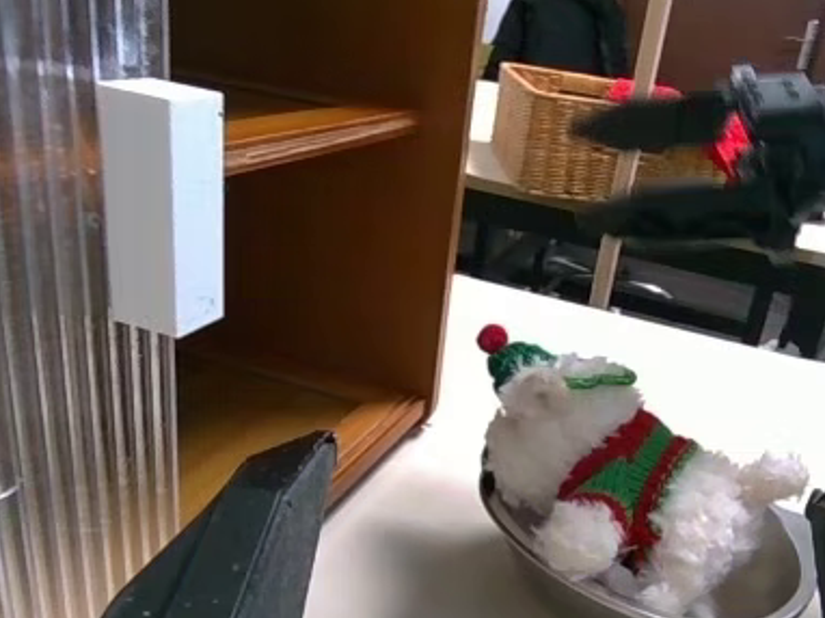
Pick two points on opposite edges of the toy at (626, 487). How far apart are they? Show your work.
True size ≈ 12.7 cm
Opposite edges: (496, 419), (750, 553)
Size in pixels = √((750 − 496)² + (553 − 419)²) = 287 px
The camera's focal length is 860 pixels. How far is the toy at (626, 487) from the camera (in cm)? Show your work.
Distance from the camera = focal length × true size / size in pixels = 860 × 12.7 / 287 = 38.1 cm
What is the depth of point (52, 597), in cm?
22.3
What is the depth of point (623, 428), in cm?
37.4
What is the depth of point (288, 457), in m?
0.097
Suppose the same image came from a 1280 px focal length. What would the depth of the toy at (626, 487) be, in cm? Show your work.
Distance from the camera = focal length × true size / size in pixels = 1280 × 12.7 / 287 = 56.6 cm
